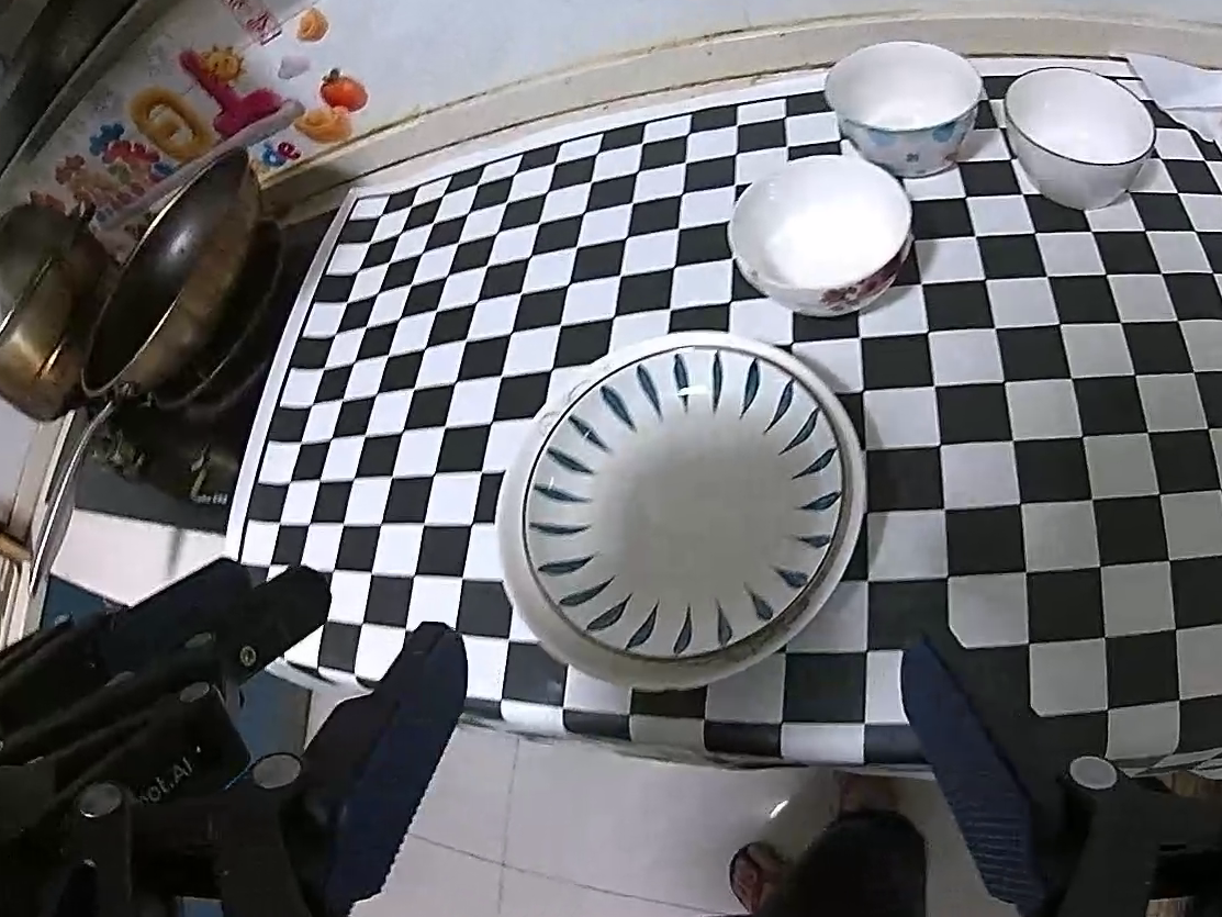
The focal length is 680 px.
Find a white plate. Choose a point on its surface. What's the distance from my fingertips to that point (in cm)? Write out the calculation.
Where the fingertips would meet: at (686, 636), depth: about 12.9 cm
White plate: at (683, 517), depth: about 37.0 cm
Forward = object depth - fingertip depth = 37.0 - 12.9 = 24.1 cm
Right of the fingertips: about 0.0 cm
Down from the fingertips: about 0.1 cm
Distance = sqrt(forward^2 + right^2 + down^2) = sqrt(24.1^2 + 0.0^2 + 0.1^2) = 24.1 cm
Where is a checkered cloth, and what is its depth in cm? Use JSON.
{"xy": [1091, 413], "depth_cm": 33.6}
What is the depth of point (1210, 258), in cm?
34.1
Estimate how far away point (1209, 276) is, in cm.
33.7
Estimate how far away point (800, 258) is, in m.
0.42
